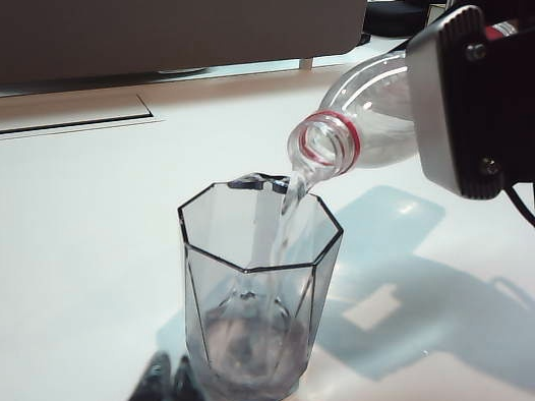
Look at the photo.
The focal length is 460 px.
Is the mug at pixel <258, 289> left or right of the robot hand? right
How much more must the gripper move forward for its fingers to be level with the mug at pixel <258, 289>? 9.2 cm
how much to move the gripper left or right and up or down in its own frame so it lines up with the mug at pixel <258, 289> right by 2.6 cm, then down by 5.8 cm
